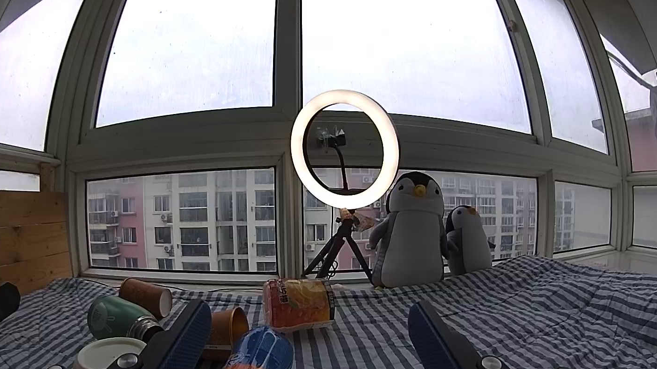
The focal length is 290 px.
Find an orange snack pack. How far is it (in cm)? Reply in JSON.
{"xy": [292, 304], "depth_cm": 39.7}
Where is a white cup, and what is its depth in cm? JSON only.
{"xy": [96, 356], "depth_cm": 14.8}
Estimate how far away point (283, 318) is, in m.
0.391
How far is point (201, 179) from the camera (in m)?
0.754
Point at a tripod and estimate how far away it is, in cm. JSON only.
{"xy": [331, 249], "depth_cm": 63.4}
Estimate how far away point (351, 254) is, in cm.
74.5
